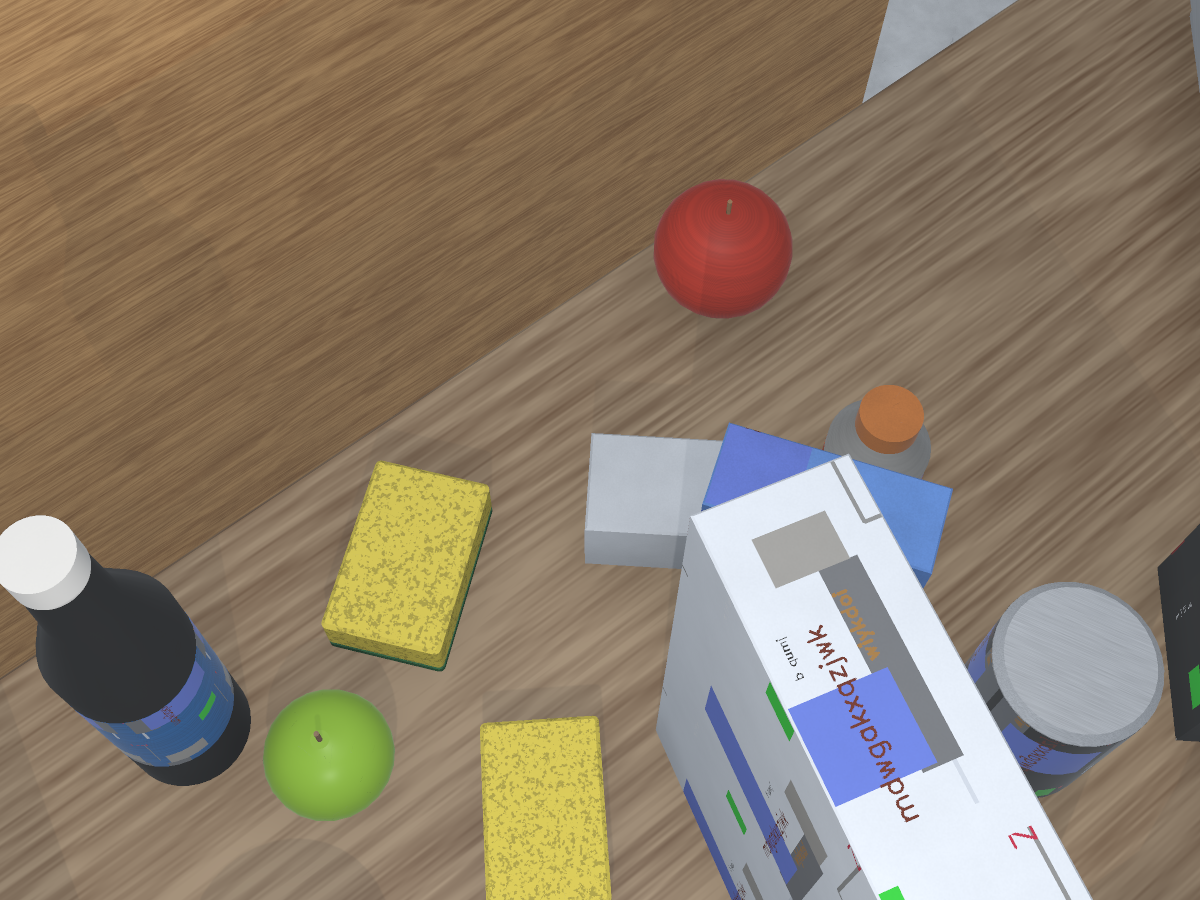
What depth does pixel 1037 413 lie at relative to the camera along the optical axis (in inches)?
32.16

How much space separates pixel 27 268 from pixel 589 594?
0.51 metres

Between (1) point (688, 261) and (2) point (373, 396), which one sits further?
(2) point (373, 396)

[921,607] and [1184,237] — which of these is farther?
[1184,237]

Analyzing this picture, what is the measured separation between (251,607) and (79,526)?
0.63m

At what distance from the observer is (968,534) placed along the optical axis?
2.578 feet

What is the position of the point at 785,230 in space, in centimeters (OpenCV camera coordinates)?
(10.0, -11.8, 80.1)

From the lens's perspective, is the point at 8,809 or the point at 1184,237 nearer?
the point at 8,809

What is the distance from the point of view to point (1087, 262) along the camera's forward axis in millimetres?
859

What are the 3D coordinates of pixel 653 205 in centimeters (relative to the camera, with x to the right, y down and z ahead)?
(5.7, -26.0, 158.5)

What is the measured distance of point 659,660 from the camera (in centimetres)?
75.5

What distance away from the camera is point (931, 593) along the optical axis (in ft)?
2.53

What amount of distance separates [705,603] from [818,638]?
5.6 centimetres

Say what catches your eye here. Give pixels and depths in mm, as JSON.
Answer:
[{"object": "can", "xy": [1067, 679], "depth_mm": 639}, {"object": "bottle", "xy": [125, 655], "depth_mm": 586}]

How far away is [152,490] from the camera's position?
1358 millimetres

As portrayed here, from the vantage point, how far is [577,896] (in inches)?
26.68

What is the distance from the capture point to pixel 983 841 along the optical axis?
0.45 m

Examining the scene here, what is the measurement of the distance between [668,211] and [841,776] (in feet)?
1.38
